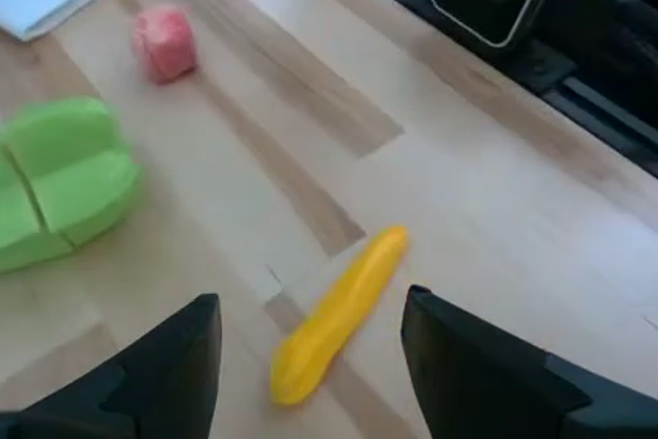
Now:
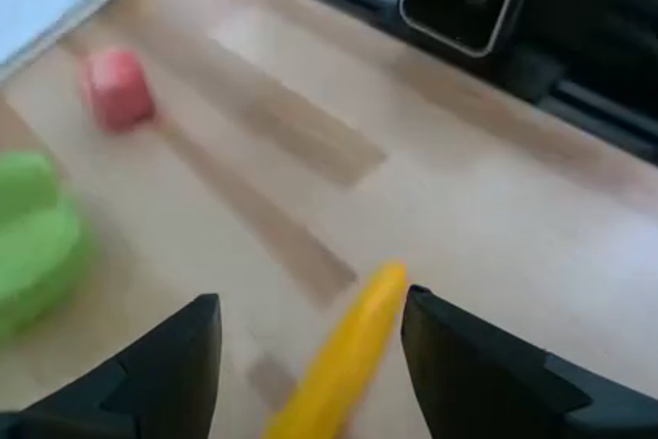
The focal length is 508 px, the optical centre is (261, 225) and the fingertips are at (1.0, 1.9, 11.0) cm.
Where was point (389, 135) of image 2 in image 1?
[406, 111]
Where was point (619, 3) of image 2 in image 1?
[626, 15]
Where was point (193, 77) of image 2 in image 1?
[232, 38]
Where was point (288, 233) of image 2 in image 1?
[308, 190]
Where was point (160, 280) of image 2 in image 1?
[195, 220]
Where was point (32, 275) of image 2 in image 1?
[94, 206]
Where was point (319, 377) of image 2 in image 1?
[325, 313]
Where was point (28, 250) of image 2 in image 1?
[93, 184]
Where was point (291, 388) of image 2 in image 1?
[301, 319]
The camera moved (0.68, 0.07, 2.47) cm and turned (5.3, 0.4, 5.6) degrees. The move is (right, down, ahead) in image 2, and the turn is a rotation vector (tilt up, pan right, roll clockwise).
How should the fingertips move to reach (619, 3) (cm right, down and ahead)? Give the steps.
Same point in image 1: (626, 15)
Lens distortion: small
Without the rotation = (626, 15) rotated by (-5.3, -0.4, -5.6) degrees = (589, 36)
Parallax in y = 36 - 3 = 33 px
Pixels from centre = 36 - 225 = -189 px
Depth = (focal length × move down - pixels from centre × move ahead) / parallax = (508 × 0.07 - (-189) × 2.47) / 33 = (35.56 - (-466.83)) / 33 = 502.39 / 33 = 15.2 cm
Right of the camera ≈ 10.9 cm
Down from the camera ≈ -6.7 cm
From the fingertips = (right, down, depth) - fingertips = (10.9, -6.7, 15.2) - (1.0, 1.9, 11.0) = (9.9, -8.6, 4.2) cm
Between the fingers? no
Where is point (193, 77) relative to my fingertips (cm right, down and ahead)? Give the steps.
Same point in image 1: (232, 38)
Lens distortion: small
Without the rotation = (232, 38) rotated by (-5.3, -0.4, -5.6) degrees = (214, 93)
Parallax in x = 214 - 193 = 21 px
Pixels from centre = 214 - 261 = -47 px
Depth = (focal length × move right - pixels from centre × move ahead) / parallax = (508 × 0.68 - (-47) × 2.47) / 21 = (345.44 - (-116.09)) / 21 = 461.53 / 21 = 22.0 cm
Right of the camera = (x - centre x) × depth / focal length = (193 - 261) × 22.0 / 508 = -2.9 cm
Down from the camera = (y - centre y) × depth / focal length = (77 - 225) × 22.0 / 508 = -6.4 cm
From the fingertips = (right, down, depth) - fingertips = (-2.9, -6.4, 22.0) - (1.0, 1.9, 11.0) = (-3.9, -8.3, 11.0) cm
Between the fingers? no
